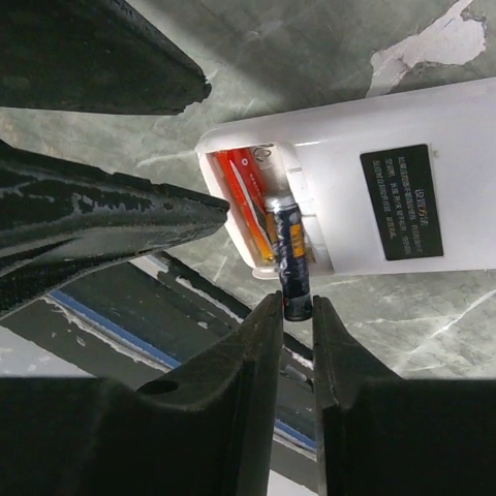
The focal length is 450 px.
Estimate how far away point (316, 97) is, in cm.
12.5
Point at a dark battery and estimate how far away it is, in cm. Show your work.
Pixel: (288, 243)
Opposite edges: (280, 194), (302, 320)
Apparent size = sqrt((302 - 280)^2 + (320 - 194)^2) = 128 px
Actual size: about 4.1 cm
Distance from the camera = focal length * actual size / apparent size = 450 * 4.1 / 128 = 14.4 cm
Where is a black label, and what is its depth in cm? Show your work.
Pixel: (398, 176)
Opposite edges: (373, 209), (436, 199)
Apparent size = sqrt((436 - 373)^2 + (209 - 199)^2) = 64 px
Actual size: about 1.7 cm
Distance from the camera = focal length * actual size / apparent size = 450 * 1.7 / 64 = 12.0 cm
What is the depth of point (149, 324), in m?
0.220
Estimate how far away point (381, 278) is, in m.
0.167
